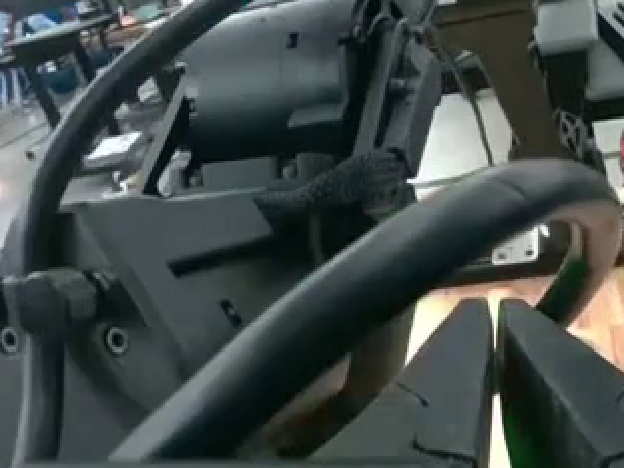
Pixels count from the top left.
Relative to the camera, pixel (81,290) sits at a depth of 133 mm.
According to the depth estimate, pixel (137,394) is 129 mm from the camera.
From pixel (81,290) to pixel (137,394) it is 23 mm.
